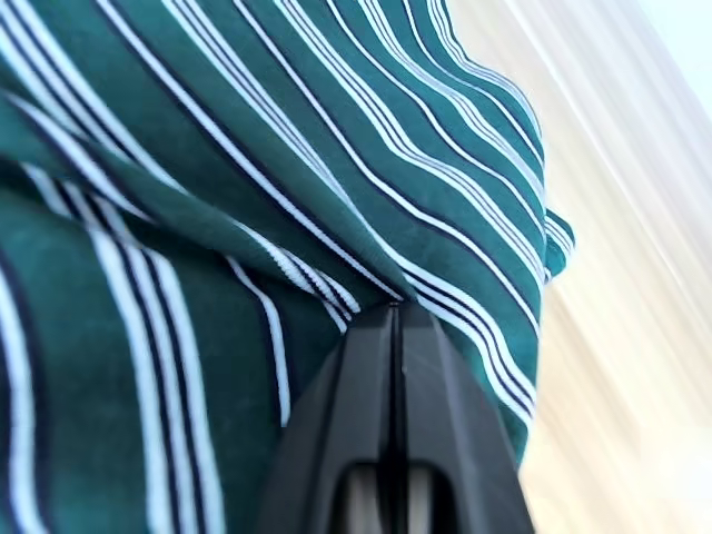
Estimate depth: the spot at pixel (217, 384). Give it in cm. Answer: 7.7
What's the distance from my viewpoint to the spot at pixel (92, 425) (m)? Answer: 0.067
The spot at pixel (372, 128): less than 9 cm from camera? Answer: nope
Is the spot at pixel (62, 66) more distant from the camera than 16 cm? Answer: nope
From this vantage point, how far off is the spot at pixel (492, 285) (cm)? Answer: 11.6
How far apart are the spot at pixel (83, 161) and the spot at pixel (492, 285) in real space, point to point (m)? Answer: 0.118
